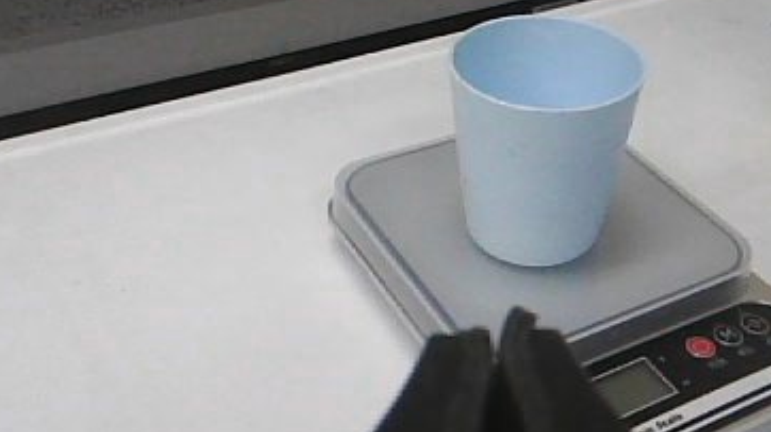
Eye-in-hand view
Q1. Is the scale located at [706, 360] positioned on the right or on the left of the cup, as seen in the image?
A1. right

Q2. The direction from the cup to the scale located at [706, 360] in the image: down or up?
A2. down

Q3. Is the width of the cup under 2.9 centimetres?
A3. no

